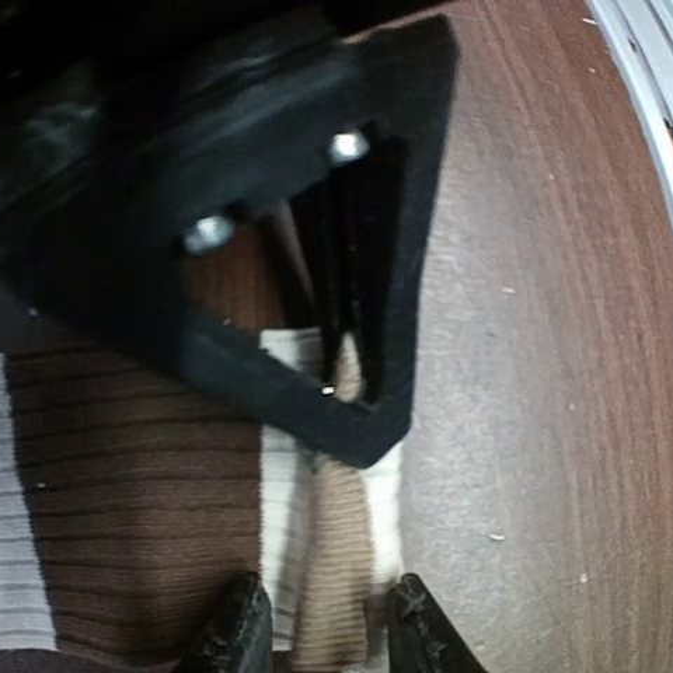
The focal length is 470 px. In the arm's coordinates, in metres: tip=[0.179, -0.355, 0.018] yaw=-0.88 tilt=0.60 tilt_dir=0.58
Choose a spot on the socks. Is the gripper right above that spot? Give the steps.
Socks: at (335, 561)
Spot straight below the gripper: (330, 590)
Error right in the picture ≈ 0.002 m
Error up in the picture ≈ 0.007 m
Picture right, in the arm's axes = (cos(yaw), sin(yaw)) = (cos(-0.88), sin(-0.88)) = (0.637, -0.771)
Picture up, in the arm's axes = (-sin(yaw), cos(yaw)) = (0.771, 0.637)
Move = error right × picture right + error up × picture up = 0.002 × (0.637, -0.771) + 0.007 × (0.771, 0.637) = (0.007, 0.003) m
Goal = tip + move = (0.179, -0.355) + (0.007, 0.003) = (0.186, -0.352) m
Length of the move = √(0.007² + 0.003²) = 0.008 m
Lined up (within 0.02 m)? 0.008 < 0.02, so yes
